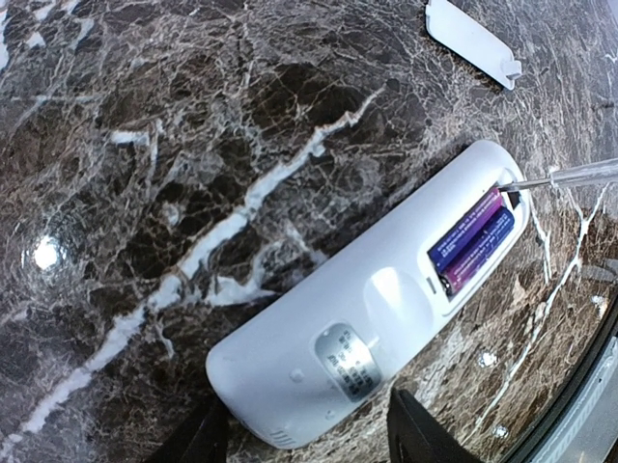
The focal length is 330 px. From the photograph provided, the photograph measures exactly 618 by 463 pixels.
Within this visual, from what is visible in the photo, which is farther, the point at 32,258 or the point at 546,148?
the point at 546,148

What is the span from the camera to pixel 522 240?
0.147 m

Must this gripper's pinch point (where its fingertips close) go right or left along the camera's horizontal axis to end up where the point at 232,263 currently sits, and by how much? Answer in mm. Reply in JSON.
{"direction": "left", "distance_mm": 22}

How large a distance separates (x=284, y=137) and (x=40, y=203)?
0.251 feet

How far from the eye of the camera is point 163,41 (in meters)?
0.083

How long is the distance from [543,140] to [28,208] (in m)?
0.239

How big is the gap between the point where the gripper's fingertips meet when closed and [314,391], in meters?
0.014

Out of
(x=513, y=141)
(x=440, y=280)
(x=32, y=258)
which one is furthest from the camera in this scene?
(x=513, y=141)

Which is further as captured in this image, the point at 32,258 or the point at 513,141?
the point at 513,141

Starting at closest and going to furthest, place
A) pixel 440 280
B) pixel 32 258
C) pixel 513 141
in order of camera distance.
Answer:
pixel 32 258, pixel 440 280, pixel 513 141

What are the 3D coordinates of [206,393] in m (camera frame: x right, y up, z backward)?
(-0.030, -0.051, -0.094)

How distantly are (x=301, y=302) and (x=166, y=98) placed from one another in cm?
7.1

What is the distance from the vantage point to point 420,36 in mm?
117

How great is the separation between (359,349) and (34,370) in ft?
0.330

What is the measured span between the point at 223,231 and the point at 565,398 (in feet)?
1.004

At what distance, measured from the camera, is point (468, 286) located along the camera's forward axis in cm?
10.4

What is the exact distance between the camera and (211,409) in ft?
0.263

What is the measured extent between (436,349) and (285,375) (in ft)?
0.254

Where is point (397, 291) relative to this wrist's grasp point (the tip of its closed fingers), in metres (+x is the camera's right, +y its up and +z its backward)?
(0.026, 0.037, 0.000)

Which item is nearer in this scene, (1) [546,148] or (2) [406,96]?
(2) [406,96]

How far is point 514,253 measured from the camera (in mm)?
144

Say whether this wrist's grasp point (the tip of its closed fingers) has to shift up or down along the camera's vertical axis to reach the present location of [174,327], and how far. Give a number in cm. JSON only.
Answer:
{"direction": "up", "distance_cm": 2.6}

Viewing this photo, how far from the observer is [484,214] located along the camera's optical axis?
4.17 inches

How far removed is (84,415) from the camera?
79 millimetres

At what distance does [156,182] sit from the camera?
8.6cm

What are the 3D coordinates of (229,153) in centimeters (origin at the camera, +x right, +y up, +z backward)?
(-2.1, 2.3, -9.3)

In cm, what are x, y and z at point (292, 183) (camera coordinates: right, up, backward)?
(-0.3, 1.5, -10.1)
